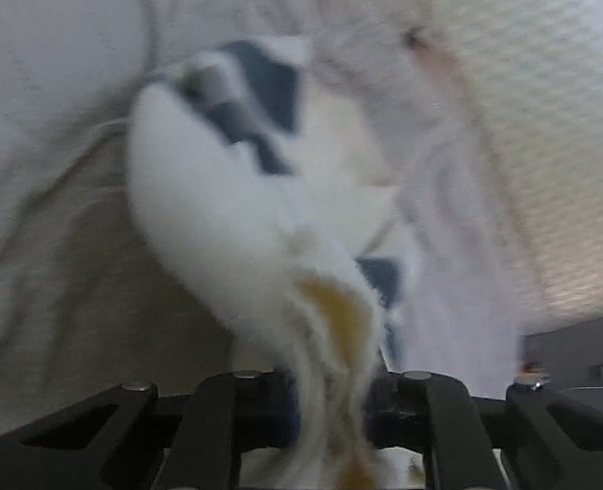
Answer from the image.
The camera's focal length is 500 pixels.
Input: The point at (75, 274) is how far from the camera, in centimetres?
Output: Around 29.1 cm.
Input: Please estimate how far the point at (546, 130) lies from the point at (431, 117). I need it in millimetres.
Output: Approximately 457 mm.
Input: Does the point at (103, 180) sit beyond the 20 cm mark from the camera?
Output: yes
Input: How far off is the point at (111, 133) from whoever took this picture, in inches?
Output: About 13.5 in from the camera.
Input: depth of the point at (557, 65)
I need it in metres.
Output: I'd say 0.998 m.
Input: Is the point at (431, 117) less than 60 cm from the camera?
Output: no
